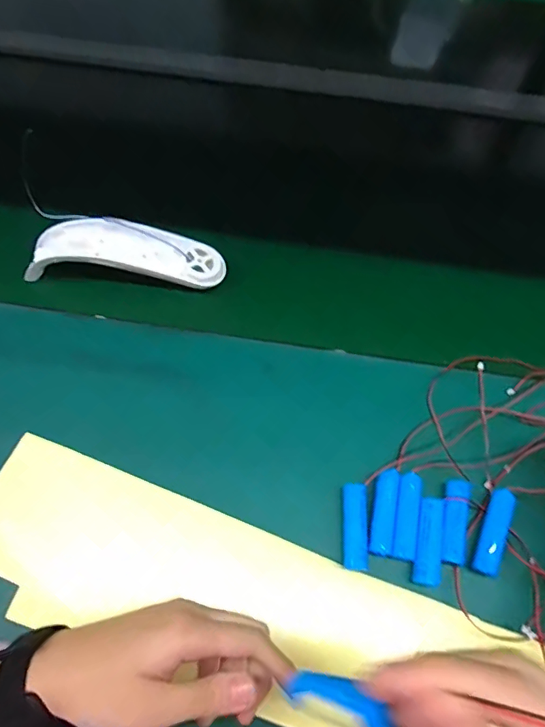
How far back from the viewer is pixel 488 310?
1.835 feet

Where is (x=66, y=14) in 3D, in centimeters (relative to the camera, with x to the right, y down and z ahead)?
(-57.5, -96.3, 141.6)

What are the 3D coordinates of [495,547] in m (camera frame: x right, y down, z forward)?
(0.175, 0.146, 0.369)

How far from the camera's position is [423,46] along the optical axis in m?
1.372

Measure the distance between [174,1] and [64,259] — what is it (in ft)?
4.604

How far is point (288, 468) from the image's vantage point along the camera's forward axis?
44.4cm

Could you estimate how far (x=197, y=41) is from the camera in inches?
65.20

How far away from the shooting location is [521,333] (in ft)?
1.801

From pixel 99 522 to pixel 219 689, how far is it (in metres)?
0.467

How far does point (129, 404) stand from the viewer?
0.430 meters

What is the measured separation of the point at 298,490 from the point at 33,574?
1.324ft

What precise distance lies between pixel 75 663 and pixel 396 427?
31.3 cm

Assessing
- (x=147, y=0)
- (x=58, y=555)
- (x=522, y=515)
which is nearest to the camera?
(x=522, y=515)

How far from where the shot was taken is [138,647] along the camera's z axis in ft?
0.825

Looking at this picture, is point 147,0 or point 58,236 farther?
point 147,0

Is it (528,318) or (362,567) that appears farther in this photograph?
(528,318)

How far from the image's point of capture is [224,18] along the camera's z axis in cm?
161.3

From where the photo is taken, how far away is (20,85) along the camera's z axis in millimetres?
1153

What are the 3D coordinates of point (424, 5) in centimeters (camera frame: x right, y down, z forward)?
(38.3, -89.0, 128.3)

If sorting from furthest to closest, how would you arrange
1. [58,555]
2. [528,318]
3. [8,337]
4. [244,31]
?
[244,31]
[58,555]
[528,318]
[8,337]

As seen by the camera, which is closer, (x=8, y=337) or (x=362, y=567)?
(x=362, y=567)

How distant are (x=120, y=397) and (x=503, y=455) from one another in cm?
34.2

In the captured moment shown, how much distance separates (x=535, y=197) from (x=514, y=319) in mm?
1089
